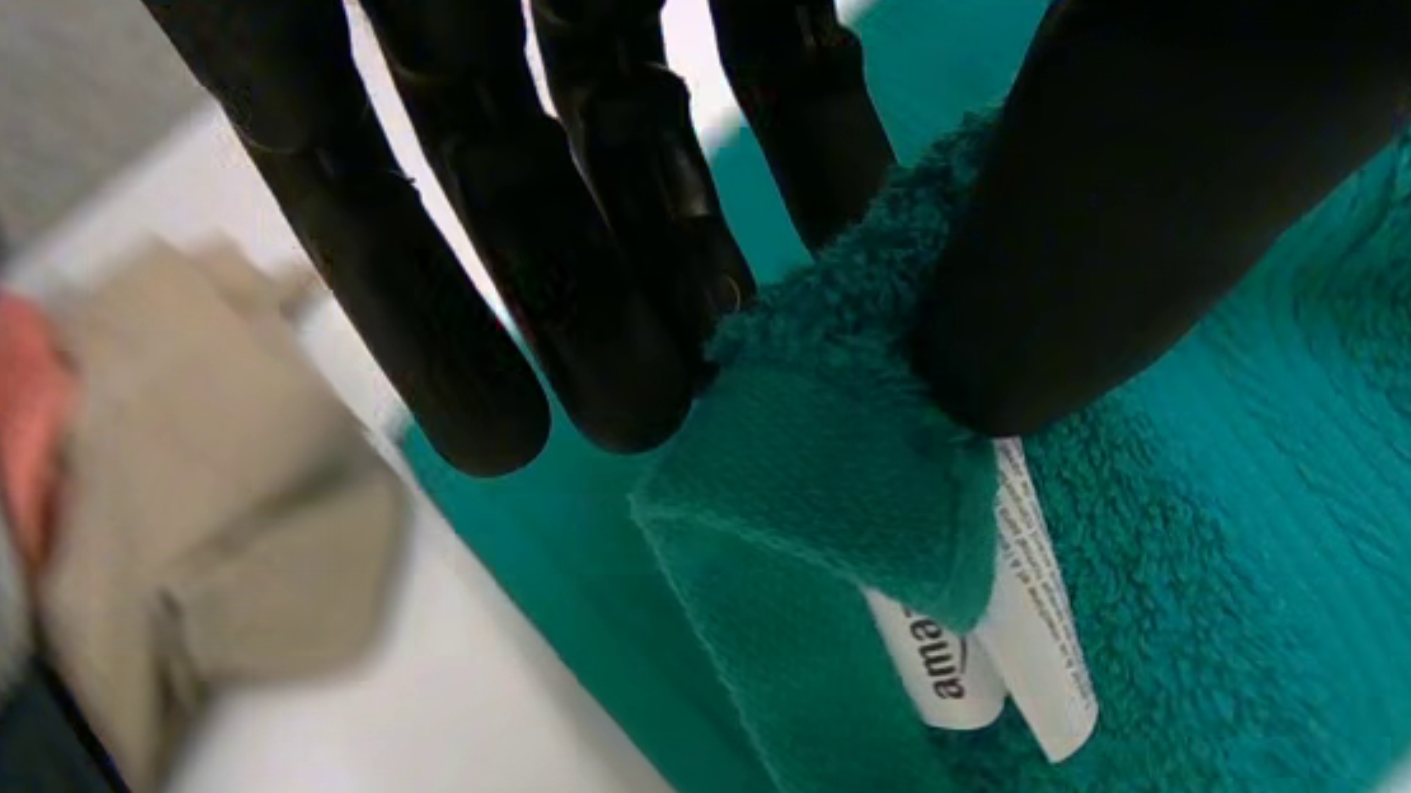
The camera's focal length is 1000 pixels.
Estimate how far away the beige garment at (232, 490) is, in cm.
25.8
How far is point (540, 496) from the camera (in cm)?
26.1
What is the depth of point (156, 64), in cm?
53.8
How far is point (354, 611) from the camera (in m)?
0.251
